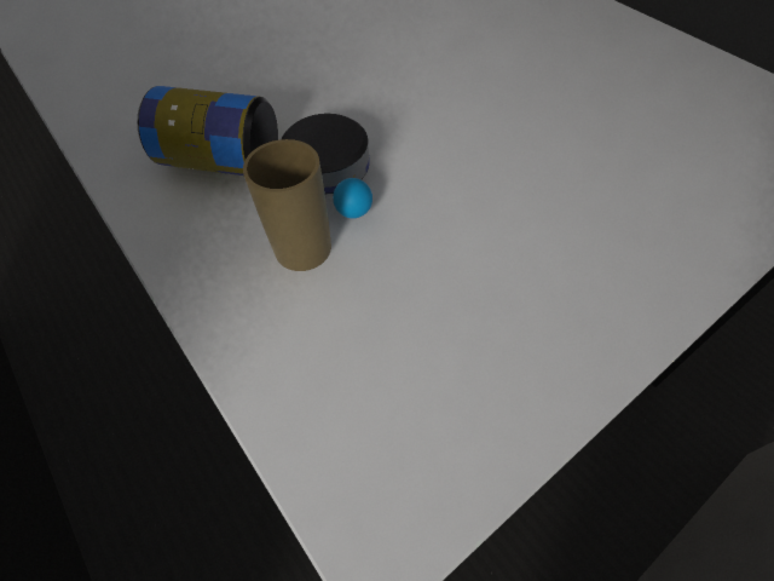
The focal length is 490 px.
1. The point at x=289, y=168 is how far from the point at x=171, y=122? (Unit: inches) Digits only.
5.3
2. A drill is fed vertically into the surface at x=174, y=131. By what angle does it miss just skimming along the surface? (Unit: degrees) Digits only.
36
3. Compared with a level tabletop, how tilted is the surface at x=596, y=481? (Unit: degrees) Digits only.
0
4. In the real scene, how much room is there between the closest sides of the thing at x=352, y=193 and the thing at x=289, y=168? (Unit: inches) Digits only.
0.7
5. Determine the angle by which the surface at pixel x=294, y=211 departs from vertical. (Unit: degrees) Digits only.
1
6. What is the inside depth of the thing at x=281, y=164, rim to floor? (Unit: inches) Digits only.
3.7
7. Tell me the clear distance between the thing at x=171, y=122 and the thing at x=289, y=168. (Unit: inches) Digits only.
2.3
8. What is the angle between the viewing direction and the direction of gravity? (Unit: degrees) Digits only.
34
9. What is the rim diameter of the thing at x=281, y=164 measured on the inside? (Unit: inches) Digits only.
2.0
